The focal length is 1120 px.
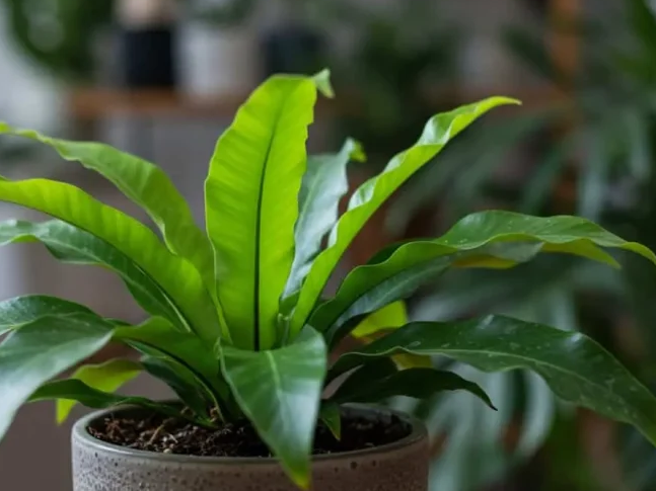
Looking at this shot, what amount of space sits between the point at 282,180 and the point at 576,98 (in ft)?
3.28

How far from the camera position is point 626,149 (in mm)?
1331

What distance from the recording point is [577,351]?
56cm

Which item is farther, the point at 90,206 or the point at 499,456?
the point at 499,456

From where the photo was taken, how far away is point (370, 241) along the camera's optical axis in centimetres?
185

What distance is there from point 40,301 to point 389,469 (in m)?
0.20

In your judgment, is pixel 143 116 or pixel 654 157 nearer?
pixel 654 157

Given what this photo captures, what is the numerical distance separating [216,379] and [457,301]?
80 centimetres

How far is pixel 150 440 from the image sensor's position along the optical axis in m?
0.59

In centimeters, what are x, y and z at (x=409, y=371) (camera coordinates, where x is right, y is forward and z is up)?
(4, 59, -7)

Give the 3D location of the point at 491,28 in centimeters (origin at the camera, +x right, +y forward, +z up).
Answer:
(33, 232, 45)

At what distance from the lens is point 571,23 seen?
5.15 feet

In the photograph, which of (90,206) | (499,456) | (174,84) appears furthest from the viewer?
(174,84)

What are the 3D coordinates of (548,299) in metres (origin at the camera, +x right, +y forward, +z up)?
(0.25, 1.30, -0.06)

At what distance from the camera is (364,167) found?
1.92 m

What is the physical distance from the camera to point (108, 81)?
1880 millimetres

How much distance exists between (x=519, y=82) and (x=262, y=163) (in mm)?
1811

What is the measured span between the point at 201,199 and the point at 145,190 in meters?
1.45

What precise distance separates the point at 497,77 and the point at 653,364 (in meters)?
0.88

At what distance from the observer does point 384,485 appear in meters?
0.54

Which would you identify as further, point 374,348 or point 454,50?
point 454,50

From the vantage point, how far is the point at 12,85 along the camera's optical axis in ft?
6.51

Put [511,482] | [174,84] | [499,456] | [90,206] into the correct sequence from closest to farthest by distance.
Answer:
[90,206], [499,456], [174,84], [511,482]
